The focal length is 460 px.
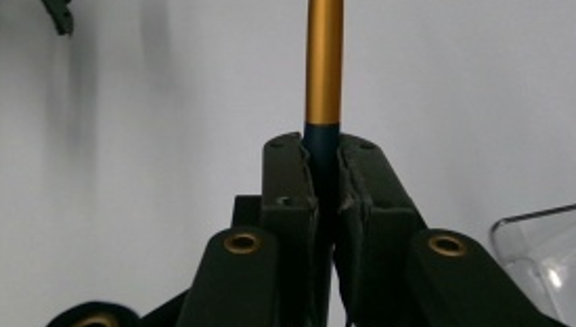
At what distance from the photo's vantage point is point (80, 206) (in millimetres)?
298

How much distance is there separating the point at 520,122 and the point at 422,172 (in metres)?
0.075

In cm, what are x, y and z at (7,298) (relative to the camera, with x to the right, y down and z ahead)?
(-17.3, 8.3, 27.7)

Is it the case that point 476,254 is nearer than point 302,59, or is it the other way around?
point 476,254

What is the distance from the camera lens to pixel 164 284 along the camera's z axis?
0.899 feet

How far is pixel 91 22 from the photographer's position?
0.360 metres

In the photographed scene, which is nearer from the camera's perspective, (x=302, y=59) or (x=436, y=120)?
(x=436, y=120)

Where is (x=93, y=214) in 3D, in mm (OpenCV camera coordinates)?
(-127, 33, 295)

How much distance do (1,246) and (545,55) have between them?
1.276 ft

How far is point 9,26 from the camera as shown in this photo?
364 millimetres

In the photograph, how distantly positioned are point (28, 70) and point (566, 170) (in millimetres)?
388

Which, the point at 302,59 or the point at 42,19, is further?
the point at 42,19

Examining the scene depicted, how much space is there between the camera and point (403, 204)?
7.4cm

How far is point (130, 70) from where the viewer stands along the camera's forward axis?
1.113 ft

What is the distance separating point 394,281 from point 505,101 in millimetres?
271

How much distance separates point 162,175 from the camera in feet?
0.993

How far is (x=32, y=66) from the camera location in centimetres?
34.7

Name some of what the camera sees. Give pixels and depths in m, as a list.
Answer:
- makeup brush (323, 1): 0.085 m
